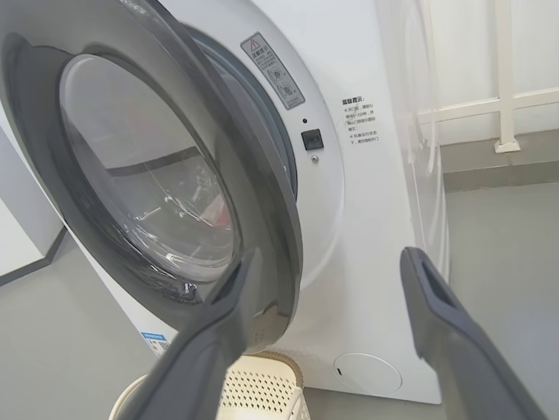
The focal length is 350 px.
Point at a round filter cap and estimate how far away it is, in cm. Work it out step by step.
Location: (367, 373)
Edge pixels: (335, 369), (402, 379)
Apparent size = sqrt((402 - 335)**2 + (379 - 369)**2) = 68 px
True size ~ 10.0 cm
Depth = focal length * true size / apparent size = 350 * 10.0 / 68 = 51.5 cm
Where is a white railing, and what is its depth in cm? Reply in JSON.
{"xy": [505, 85], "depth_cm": 91.4}
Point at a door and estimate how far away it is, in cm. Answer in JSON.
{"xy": [41, 85], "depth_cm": 40.5}
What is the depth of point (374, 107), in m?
0.320
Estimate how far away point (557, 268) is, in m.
0.691
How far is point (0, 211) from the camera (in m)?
1.260
